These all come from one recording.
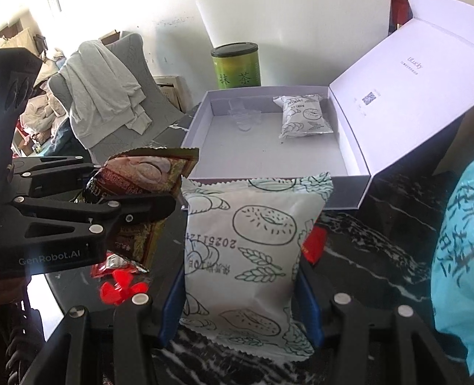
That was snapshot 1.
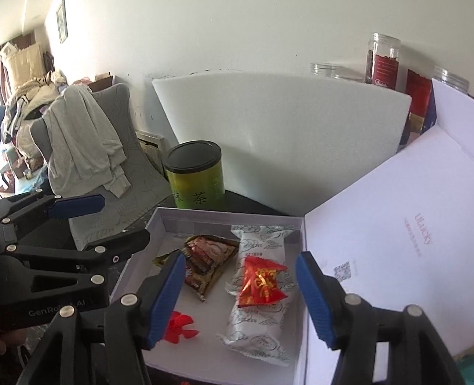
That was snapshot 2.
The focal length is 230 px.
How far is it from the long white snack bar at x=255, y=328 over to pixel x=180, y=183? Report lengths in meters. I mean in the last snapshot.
The straight-line distance between the long white snack bar at x=255, y=328 and pixel x=180, y=183 is 0.211 m.
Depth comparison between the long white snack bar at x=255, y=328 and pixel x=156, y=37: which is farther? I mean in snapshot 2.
Out of the long white snack bar at x=255, y=328 and pixel x=156, y=37, the one further from the camera is pixel x=156, y=37.
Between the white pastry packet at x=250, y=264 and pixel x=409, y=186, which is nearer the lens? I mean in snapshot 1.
Between pixel x=409, y=186 and the white pastry packet at x=250, y=264, the lens is nearest to the white pastry packet at x=250, y=264.
